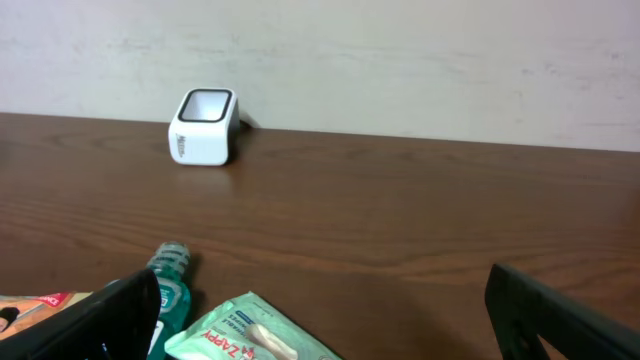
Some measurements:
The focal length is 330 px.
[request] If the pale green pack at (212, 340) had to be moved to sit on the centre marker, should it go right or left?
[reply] right
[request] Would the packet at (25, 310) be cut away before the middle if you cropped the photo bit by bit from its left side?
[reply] yes
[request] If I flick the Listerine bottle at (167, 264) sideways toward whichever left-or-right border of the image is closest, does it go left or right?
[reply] left
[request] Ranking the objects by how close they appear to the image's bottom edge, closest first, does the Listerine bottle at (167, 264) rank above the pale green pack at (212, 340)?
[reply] no
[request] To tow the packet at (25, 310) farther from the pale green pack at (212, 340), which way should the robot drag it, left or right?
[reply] left
